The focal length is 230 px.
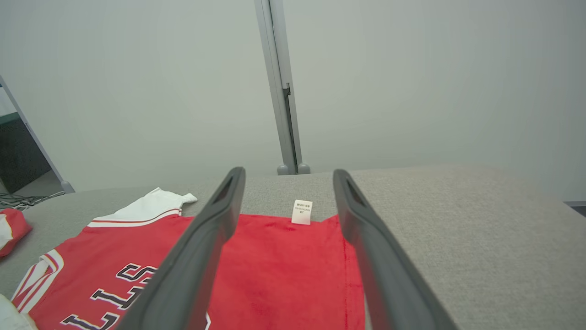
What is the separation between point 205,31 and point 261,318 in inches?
25.43

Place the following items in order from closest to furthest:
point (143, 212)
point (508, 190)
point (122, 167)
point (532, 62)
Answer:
point (508, 190)
point (143, 212)
point (532, 62)
point (122, 167)

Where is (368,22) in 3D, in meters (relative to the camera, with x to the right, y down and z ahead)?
(0.182, -0.332, 0.522)

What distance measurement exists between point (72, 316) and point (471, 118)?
84.8 cm

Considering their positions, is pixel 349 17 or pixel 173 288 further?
pixel 349 17

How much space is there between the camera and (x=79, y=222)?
0.383 m

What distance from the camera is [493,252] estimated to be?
22.5 centimetres

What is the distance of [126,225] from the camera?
0.342m

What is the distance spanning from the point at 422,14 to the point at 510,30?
0.684 ft

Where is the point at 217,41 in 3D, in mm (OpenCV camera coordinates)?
(-195, -319, 584)

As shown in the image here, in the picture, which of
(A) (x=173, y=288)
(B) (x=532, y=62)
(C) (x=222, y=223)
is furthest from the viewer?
(B) (x=532, y=62)

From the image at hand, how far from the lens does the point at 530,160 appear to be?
23.97 inches

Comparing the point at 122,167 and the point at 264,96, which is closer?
the point at 264,96

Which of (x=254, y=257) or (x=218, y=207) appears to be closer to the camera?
(x=218, y=207)

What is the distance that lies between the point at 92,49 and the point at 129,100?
169mm

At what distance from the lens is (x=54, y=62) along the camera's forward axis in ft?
2.191

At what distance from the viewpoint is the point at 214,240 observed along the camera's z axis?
7.0 centimetres

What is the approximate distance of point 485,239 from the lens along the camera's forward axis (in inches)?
9.50

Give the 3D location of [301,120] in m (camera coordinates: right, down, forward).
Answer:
(0.029, -0.123, 0.656)

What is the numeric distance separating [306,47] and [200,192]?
43.2cm

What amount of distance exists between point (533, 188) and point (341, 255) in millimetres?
320

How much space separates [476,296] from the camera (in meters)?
0.190

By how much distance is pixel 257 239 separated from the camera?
0.276m
